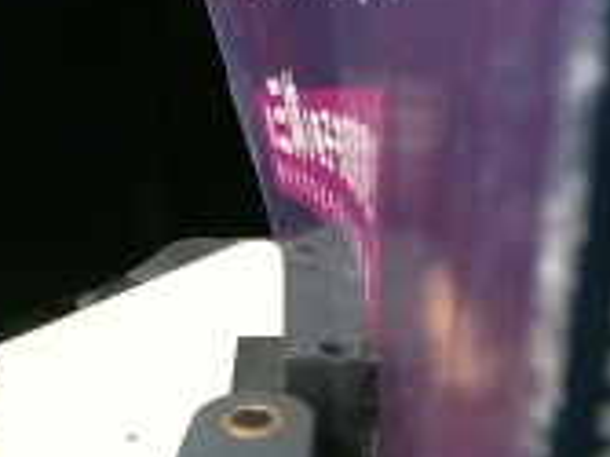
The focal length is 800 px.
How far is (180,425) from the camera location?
21.27 inches

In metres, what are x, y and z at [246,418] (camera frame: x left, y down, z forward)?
(0.006, 0.018, 0.076)

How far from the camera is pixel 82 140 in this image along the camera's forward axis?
1648mm

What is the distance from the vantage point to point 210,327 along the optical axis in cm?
66.1

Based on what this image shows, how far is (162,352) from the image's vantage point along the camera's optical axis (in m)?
0.631

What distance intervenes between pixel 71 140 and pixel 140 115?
0.557 feet

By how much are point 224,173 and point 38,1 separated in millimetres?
612

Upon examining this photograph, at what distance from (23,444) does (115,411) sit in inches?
2.52

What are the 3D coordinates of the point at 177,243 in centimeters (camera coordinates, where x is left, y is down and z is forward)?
(31.0, 3.6, 193.4)

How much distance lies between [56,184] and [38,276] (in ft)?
0.665

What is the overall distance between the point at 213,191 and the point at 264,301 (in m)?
1.263

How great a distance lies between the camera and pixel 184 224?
6.315ft

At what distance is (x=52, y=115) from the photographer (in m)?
1.578

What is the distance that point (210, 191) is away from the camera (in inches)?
75.97

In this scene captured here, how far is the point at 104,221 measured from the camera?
175.2 cm

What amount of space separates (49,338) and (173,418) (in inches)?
6.95

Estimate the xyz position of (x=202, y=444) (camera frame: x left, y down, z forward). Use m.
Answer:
(0.009, 0.019, 0.071)

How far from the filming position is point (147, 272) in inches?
74.97
